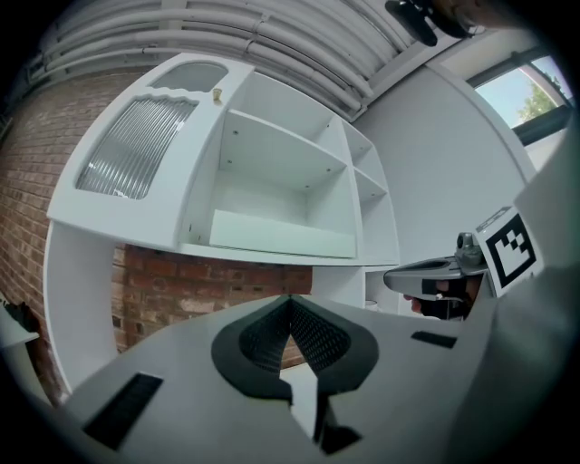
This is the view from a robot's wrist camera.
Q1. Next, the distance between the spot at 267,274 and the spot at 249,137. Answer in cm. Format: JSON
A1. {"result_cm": 47}

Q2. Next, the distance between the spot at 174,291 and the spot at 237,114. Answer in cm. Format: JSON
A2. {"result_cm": 56}

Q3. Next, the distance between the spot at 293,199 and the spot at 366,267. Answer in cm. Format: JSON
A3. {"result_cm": 38}

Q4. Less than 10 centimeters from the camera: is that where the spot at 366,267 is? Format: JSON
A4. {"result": false}

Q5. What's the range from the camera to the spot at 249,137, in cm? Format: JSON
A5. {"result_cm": 32}

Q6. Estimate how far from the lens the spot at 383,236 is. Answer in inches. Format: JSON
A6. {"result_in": 21}

